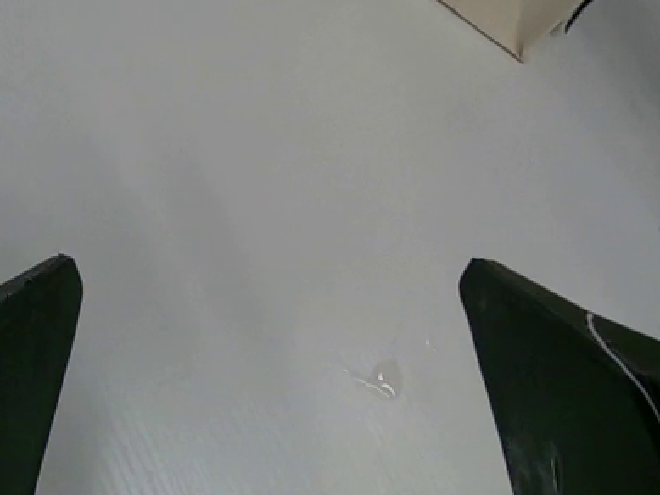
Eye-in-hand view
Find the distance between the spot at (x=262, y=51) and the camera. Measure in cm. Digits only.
42.4
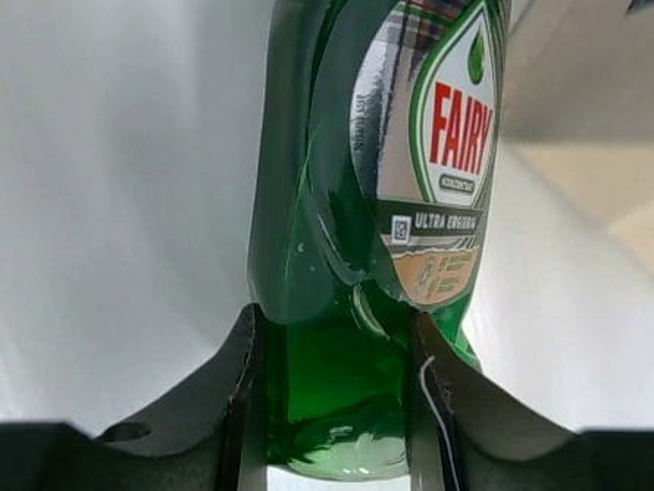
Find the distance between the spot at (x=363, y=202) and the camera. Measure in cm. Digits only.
11.6
